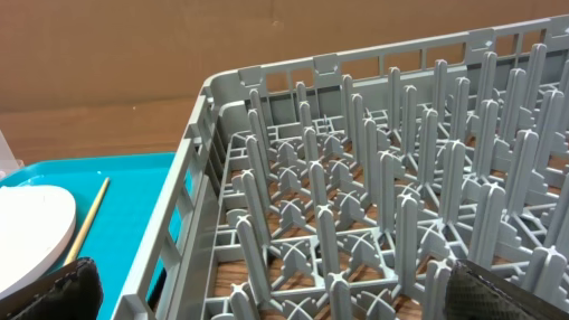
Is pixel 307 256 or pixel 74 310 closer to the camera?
pixel 74 310

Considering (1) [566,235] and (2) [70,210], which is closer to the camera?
(1) [566,235]

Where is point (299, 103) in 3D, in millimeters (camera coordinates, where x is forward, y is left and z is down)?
(461, -18, -72)

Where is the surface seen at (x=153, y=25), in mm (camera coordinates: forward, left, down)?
(602, 224, -230)

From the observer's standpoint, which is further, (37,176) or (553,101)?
(37,176)

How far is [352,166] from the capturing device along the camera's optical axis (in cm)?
39.7

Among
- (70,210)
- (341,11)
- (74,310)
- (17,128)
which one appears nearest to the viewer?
(74,310)

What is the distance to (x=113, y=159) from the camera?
0.484 metres

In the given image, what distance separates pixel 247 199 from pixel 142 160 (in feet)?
0.819

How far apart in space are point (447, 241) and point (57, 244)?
362mm

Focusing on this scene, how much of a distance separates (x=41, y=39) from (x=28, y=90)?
13.8cm

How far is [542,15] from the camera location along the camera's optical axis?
0.502 m

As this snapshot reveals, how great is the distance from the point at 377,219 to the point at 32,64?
739mm

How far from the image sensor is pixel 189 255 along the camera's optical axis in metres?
0.265

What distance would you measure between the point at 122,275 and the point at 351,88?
320 mm

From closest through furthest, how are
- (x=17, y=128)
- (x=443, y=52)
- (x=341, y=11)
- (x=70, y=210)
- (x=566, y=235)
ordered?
(x=566, y=235)
(x=70, y=210)
(x=443, y=52)
(x=341, y=11)
(x=17, y=128)

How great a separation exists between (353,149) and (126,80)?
1.573 feet

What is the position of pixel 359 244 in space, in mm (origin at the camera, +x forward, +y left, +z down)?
(286, -58, 65)

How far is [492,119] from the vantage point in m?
0.333

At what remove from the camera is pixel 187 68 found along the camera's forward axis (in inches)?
25.09

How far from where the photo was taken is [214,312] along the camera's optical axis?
28.3 centimetres

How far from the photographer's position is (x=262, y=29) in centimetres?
57.6

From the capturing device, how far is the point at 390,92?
446 millimetres
